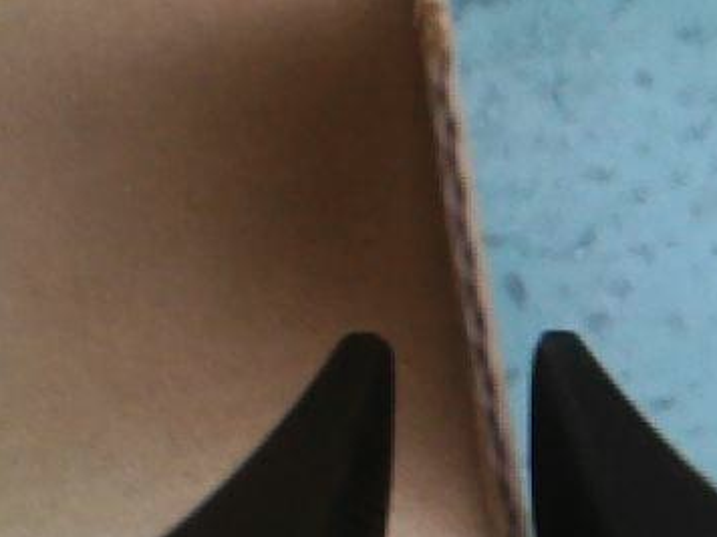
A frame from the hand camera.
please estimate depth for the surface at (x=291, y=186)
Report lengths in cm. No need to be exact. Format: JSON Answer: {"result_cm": 15}
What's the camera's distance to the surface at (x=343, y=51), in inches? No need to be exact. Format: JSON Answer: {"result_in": 6}
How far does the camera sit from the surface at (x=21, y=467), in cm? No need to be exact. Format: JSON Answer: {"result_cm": 15}
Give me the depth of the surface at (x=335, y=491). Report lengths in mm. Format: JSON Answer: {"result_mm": 87}
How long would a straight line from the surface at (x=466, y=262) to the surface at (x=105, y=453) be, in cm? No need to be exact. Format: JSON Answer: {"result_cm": 6}
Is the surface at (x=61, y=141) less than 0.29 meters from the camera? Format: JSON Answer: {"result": true}
